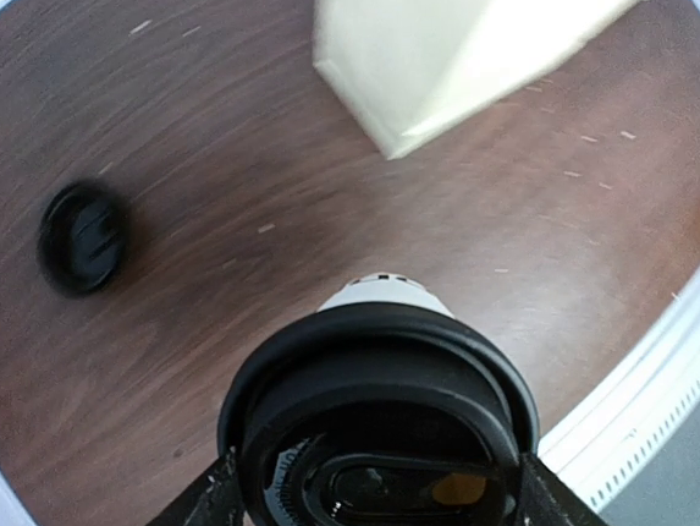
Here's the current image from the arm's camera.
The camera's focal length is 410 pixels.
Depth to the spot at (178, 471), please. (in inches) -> 11.4
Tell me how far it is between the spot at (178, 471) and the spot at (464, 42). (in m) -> 0.356
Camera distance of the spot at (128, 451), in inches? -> 11.3
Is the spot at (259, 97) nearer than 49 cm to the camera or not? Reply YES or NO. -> YES
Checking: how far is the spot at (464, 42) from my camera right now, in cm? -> 16.5
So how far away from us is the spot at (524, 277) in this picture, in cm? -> 33.2
